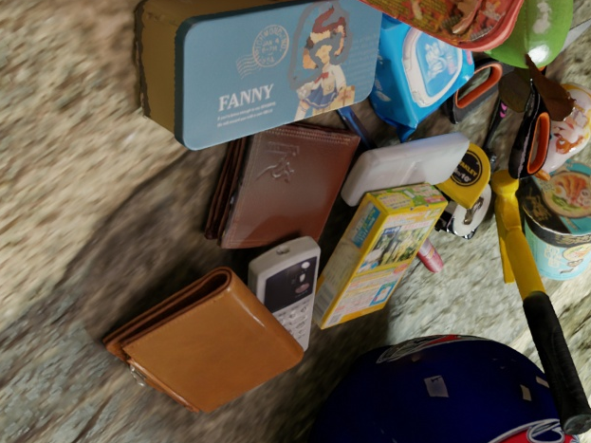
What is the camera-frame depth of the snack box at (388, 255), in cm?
77.6
